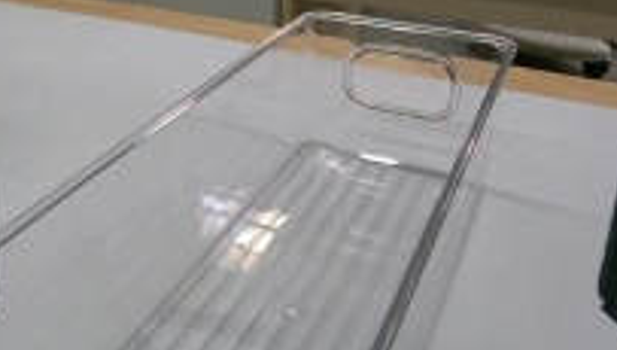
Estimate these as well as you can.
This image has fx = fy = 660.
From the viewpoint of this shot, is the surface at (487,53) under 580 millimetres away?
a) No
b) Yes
b
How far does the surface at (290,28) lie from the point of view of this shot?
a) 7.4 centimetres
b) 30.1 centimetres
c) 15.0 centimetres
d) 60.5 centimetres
b
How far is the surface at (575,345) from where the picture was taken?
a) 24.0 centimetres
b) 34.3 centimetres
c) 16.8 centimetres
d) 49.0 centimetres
a
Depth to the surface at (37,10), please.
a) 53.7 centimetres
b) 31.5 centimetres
a
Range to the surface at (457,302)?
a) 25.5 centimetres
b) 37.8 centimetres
a
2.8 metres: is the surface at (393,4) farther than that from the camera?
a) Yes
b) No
b
